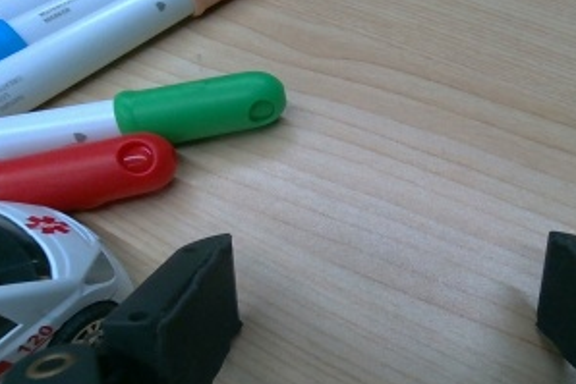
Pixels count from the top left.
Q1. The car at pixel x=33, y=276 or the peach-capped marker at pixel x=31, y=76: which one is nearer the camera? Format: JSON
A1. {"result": "car"}

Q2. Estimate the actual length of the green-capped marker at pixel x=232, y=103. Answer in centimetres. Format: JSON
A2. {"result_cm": 4.8}

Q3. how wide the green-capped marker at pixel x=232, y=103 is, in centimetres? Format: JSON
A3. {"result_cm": 1.5}

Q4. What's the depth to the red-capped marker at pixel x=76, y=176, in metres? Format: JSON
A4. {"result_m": 0.108}

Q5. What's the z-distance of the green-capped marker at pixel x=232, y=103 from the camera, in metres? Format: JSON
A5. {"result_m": 0.122}

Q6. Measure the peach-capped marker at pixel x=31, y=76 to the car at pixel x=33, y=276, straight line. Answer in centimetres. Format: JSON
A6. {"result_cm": 8.2}

